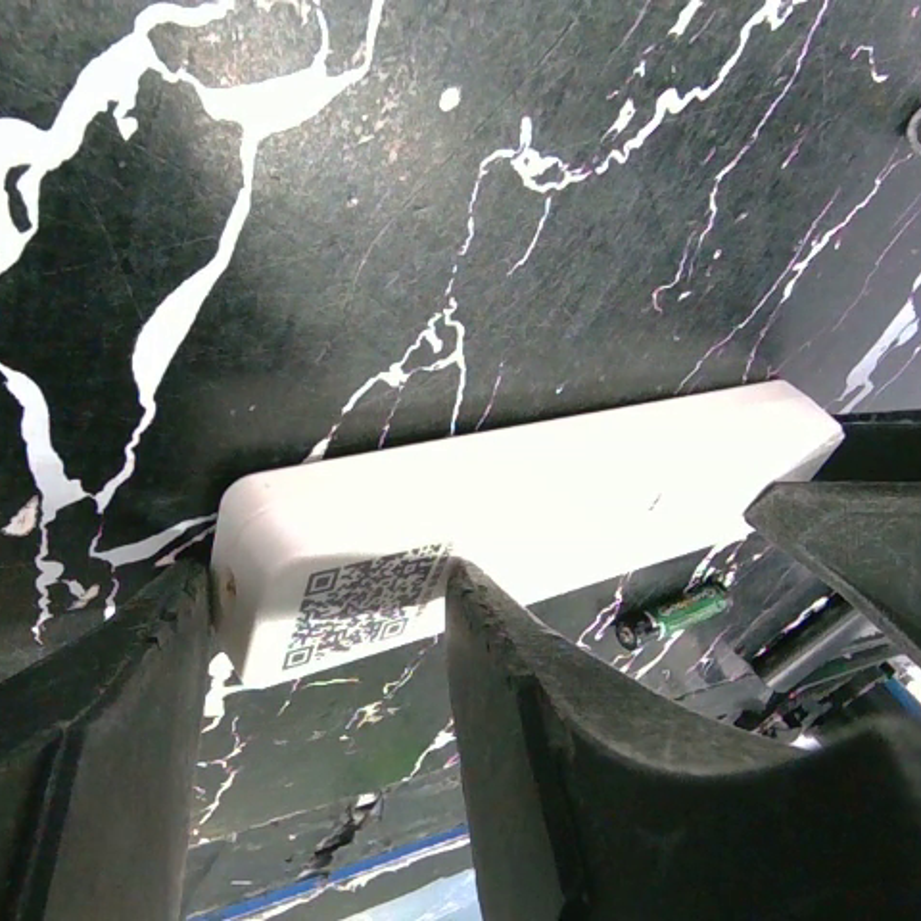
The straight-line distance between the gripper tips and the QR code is 1.2 cm.
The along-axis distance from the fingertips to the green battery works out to 5.0 cm.
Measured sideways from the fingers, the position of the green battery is 10.1 cm right.
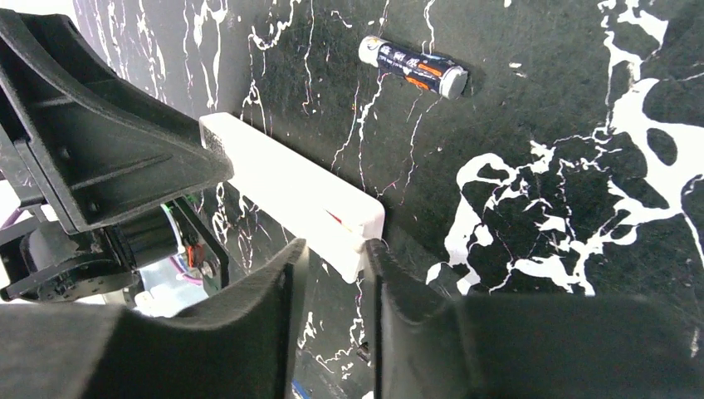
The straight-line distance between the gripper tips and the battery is 7.6 cm.
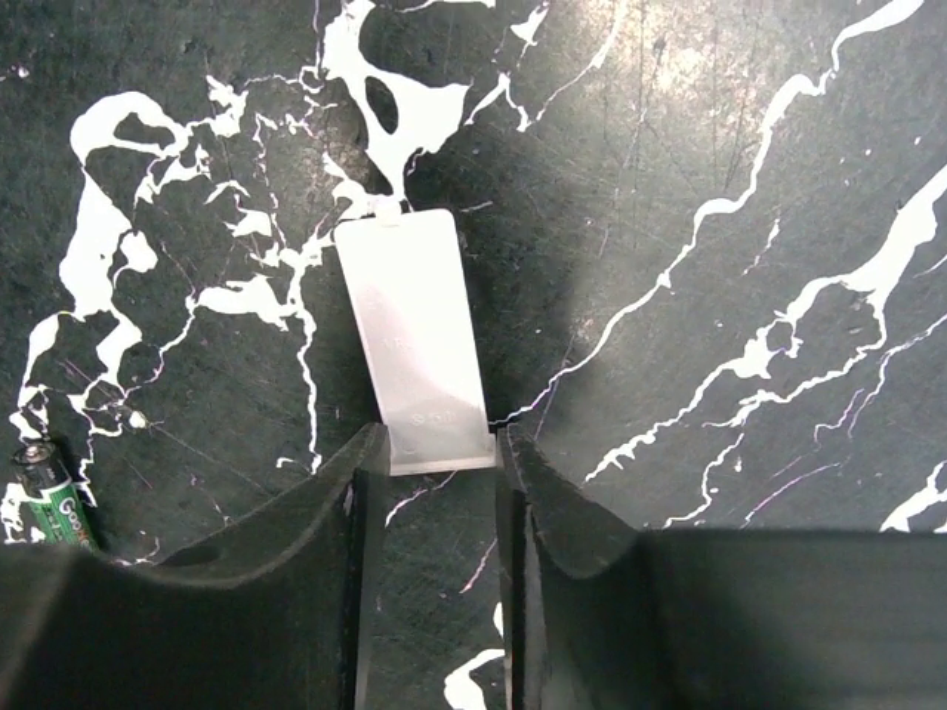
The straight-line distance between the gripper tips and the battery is 9.5 cm.
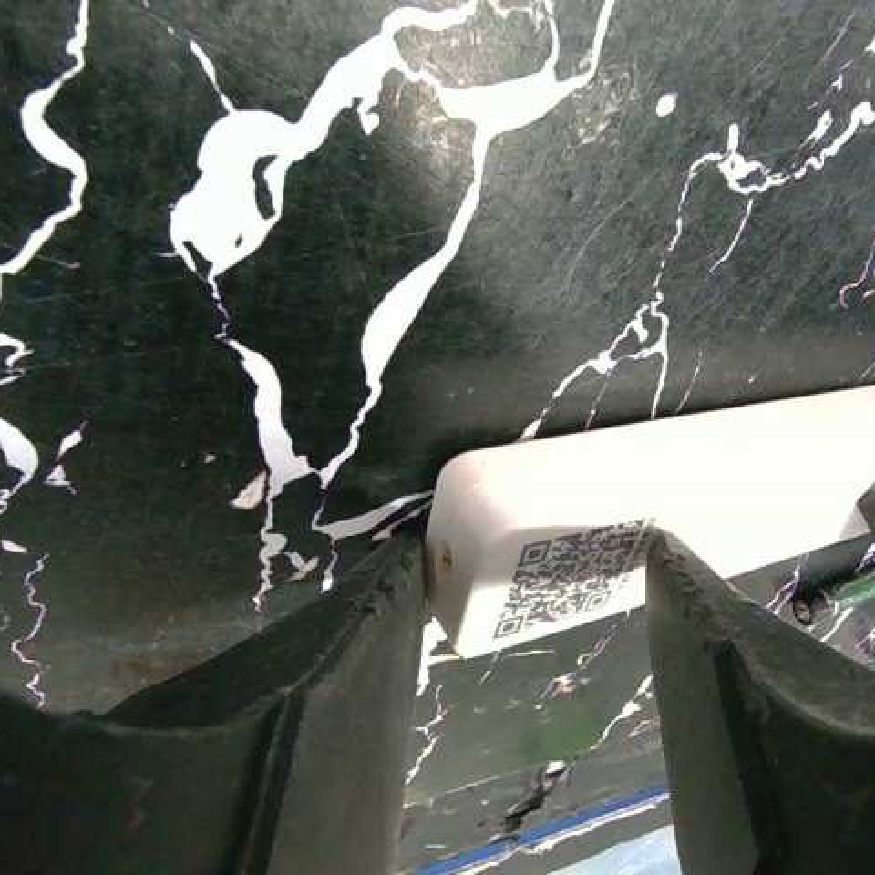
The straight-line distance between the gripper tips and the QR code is 1.3 cm.
